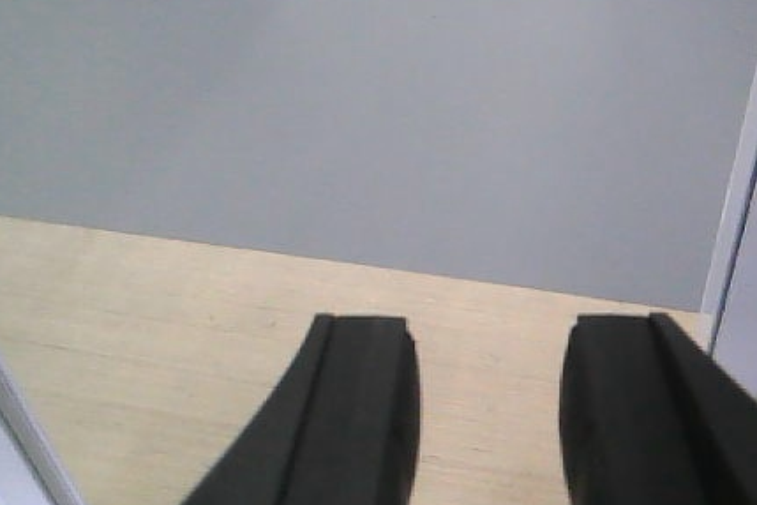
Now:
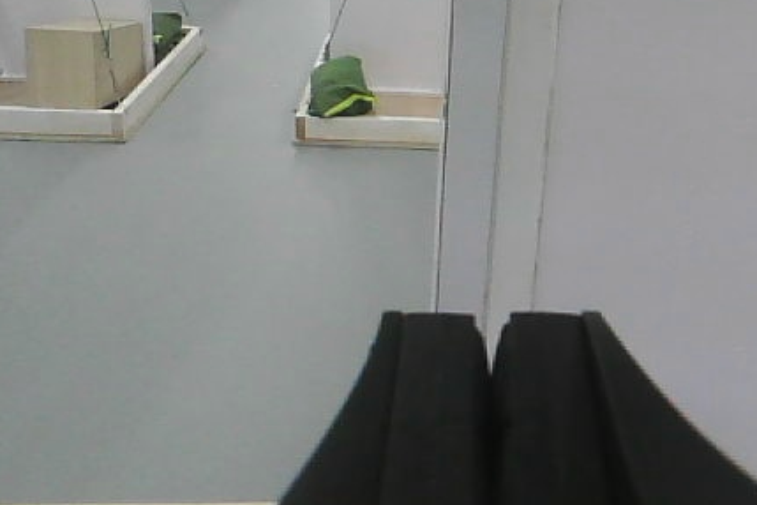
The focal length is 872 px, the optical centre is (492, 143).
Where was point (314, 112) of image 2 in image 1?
out of view
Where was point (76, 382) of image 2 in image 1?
[353, 145]
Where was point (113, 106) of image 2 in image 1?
out of view
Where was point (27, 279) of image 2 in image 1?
[308, 36]
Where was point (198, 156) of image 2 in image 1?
out of view
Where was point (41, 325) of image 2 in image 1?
[322, 85]
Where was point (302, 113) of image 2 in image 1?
out of view
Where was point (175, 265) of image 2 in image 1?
[436, 32]
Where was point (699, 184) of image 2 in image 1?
out of view
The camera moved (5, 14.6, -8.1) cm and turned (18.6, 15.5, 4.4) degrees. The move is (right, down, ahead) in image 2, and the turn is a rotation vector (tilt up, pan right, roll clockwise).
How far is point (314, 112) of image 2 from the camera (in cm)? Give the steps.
Match in image 1: out of view, so can't triangulate
Depth by eye ≈ 284.7 cm
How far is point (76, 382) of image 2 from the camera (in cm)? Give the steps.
Match in image 1: (353, 145)
Lens distortion: small
Without the rotation = (353, 145) rotated by (-18.6, -15.5, -4.4) degrees = (87, 477)
Parallax in y = 477 − 382 = 95 px
Pixels from centre = 477 − 143 = 334 px
Depth = (focal length × move down − pixels from centre × move ahead) ÷ parallax = (872 × 14.6 − 334 × (-8.1)) ÷ 95 = (12731.2 − (-2705.4)) ÷ 95 = 15436.6 ÷ 95 = 162.5 cm
